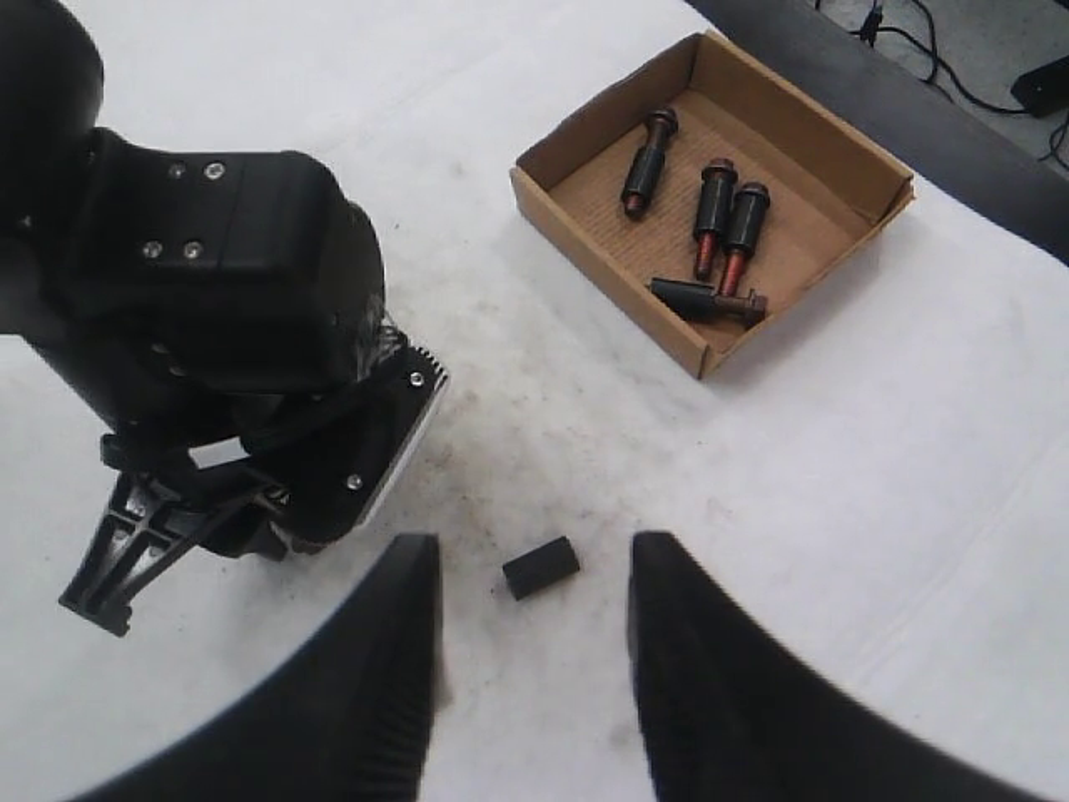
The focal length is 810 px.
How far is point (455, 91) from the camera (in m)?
0.524
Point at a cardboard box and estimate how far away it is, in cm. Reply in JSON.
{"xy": [593, 208], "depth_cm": 48.0}
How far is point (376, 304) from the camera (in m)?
0.258
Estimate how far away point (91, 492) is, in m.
0.424
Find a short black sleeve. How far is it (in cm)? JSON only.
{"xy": [543, 567], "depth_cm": 38.5}
